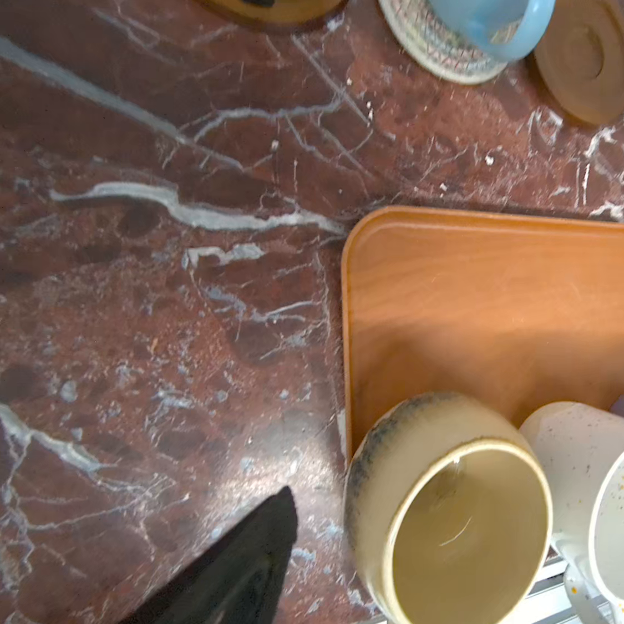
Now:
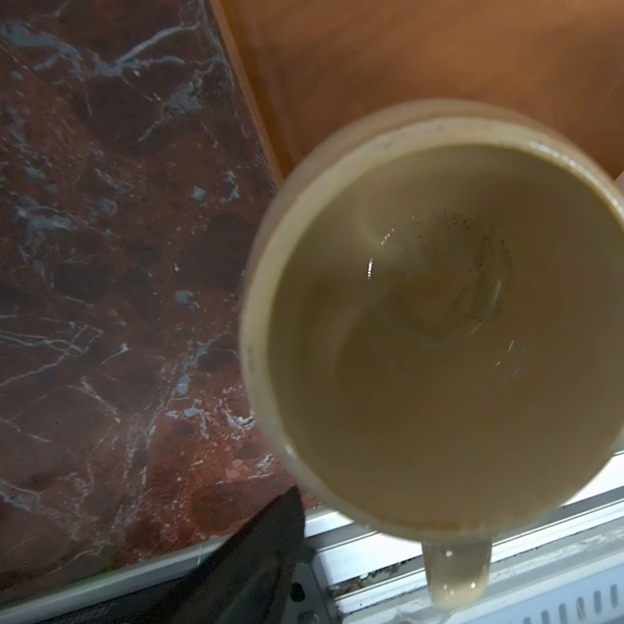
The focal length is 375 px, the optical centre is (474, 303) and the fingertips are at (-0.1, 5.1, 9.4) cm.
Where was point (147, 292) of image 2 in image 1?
[222, 456]
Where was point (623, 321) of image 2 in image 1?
[535, 522]
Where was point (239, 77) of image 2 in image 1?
[340, 335]
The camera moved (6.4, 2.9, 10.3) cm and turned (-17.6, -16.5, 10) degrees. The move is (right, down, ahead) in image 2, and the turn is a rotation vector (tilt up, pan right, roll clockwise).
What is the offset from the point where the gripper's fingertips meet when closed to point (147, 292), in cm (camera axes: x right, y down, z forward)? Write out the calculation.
Match in image 1: (222, 456)
Lens distortion: small
Corrected for the turn = (222, 456) rotated by (17.6, 16.5, -10) degrees = (384, 347)
Parallax in x = 384 − 147 = 237 px
Pixels from centre = 384 − 474 = -90 px
Depth = (focal length × move right − pixels from centre × move ahead) ÷ parallax = (375 × 6.4 − (-90) × 10.3) ÷ 237 = (2400 − (-927)) ÷ 237 = 3327 ÷ 237 = 14.0 cm
Right of the camera = (x − centre x) × depth ÷ focal length = (147 − 474) × 14.0 ÷ 375 = -12.2 cm
Down from the camera = (y − centre y) × depth ÷ focal length = (292 − 303) × 14.0 ÷ 375 = -0.4 cm
Offset = (right, down, depth) − fingertips = (-12.2, -0.4, 14.0) − (-0.1, 5.1, 9.4) = (-12.1, -5.5, 4.6) cm
Is that point where the fingertips would close? no
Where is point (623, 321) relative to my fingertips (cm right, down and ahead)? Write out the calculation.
Match in image 1: (535, 522)
Lens distortion: small, but non-square pixels can throw off triangulation
Estimated depth ≈ 8.7 cm
Right of the camera = (x − centre x) × depth ÷ focal length = (623 − 474) × 8.7 ÷ 375 = 3.5 cm
Down from the camera = (y − centre y) × depth ÷ focal length = (321 − 303) × 8.7 ÷ 375 = 0.4 cm
Offset = (right, down, depth) − fingertips = (3.5, 0.4, 8.7) − (-0.1, 5.1, 9.4) = (3.6, -4.7, -0.7) cm
Is that point where the fingertips would close? no
